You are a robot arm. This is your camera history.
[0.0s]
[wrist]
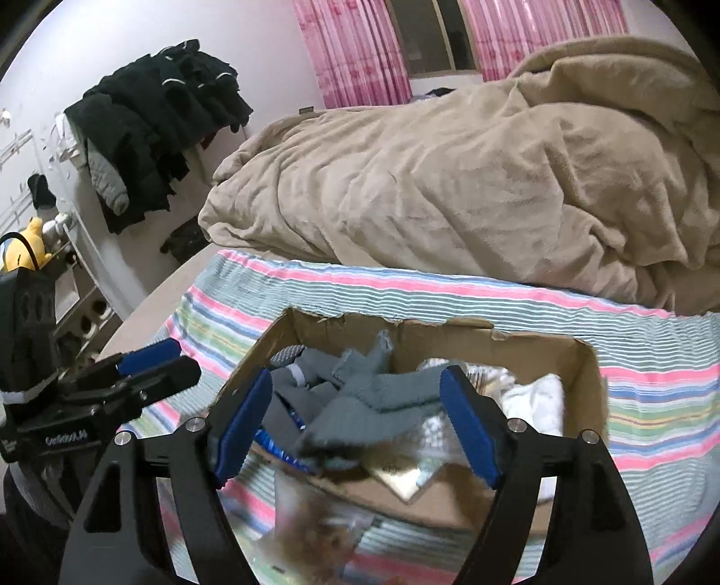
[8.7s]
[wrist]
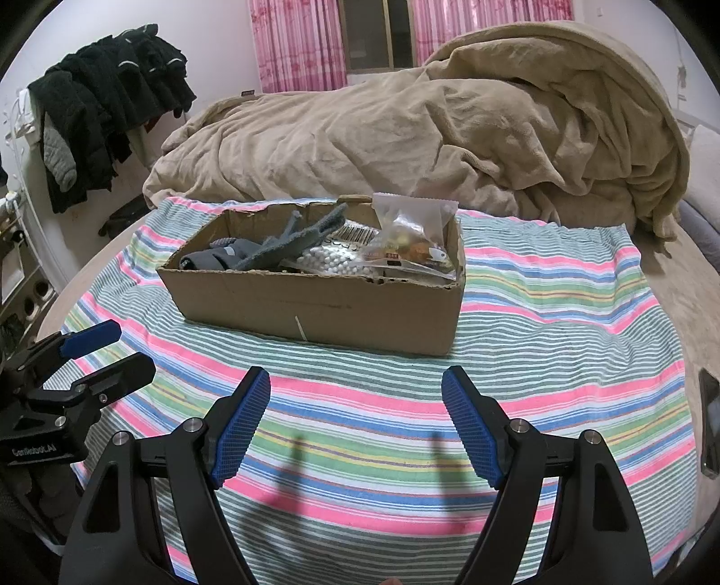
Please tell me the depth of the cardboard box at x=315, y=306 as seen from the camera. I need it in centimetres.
About 18.2 centimeters.
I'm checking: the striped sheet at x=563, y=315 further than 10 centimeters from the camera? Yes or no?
Yes.
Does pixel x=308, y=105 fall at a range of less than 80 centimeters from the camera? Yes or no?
Yes.
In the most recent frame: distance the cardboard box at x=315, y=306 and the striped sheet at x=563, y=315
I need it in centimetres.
About 23.9 centimeters.
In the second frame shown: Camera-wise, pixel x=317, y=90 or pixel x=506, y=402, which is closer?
Pixel x=506, y=402.
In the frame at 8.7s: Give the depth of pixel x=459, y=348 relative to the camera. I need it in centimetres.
About 19.7 centimeters.
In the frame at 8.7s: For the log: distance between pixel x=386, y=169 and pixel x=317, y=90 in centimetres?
About 260.1 centimeters.
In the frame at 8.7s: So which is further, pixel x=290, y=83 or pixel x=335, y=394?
Pixel x=290, y=83.
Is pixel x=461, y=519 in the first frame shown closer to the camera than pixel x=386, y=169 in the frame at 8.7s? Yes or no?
Yes.
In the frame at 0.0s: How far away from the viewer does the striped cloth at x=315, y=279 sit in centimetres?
About 35.4 centimeters.
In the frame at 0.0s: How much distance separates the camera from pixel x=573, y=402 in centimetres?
About 14.2 centimeters.
